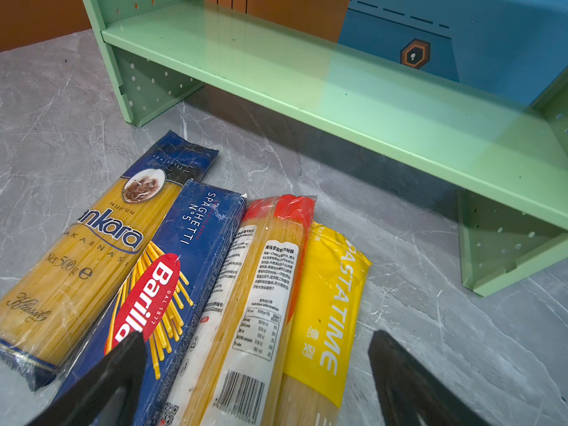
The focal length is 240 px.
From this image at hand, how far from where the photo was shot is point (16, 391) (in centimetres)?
16.2

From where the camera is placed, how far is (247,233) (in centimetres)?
24.7

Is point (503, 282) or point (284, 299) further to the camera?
point (503, 282)

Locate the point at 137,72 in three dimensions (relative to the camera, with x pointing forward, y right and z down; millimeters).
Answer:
(318, -211, -189)

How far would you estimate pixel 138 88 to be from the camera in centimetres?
33.0

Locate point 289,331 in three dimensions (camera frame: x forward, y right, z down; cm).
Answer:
(18.7, 0.3, 8.5)

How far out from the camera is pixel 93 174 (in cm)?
28.5

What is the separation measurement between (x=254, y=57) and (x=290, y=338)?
0.277 metres

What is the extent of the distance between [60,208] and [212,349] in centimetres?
23.9

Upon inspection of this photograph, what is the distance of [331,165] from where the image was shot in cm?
38.6

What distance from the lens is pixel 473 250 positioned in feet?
1.074

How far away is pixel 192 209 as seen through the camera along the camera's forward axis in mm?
241

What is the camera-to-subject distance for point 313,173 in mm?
367

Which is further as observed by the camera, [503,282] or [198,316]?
[503,282]

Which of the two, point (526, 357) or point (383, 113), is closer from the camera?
point (383, 113)

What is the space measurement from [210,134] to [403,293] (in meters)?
0.336

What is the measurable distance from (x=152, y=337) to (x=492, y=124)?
0.369 m

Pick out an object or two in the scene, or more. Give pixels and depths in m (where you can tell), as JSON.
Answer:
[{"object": "red-ended clear bag", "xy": [260, 280]}, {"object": "yellow-ended bag", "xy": [327, 302], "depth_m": 0.218}, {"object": "navy Barilla packet", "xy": [194, 250], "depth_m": 0.215}]
